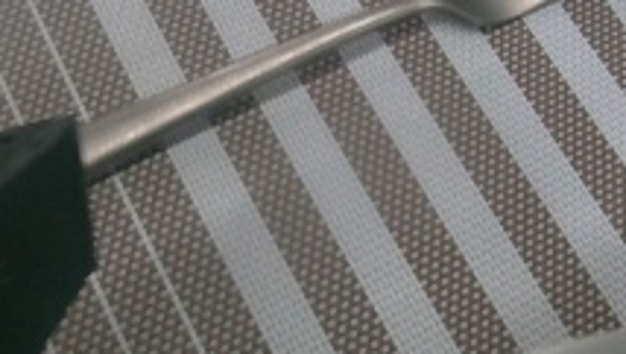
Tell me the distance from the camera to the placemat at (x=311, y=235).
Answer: 0.130 m
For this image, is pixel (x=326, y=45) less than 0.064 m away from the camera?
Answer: No
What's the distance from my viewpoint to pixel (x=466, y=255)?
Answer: 0.130 m
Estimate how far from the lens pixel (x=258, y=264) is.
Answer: 0.127 m
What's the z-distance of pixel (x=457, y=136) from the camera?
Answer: 0.138 m
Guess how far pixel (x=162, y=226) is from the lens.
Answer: 0.129 m
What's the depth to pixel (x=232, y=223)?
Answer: 0.130 m
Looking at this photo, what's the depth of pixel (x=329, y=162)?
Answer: 0.135 m
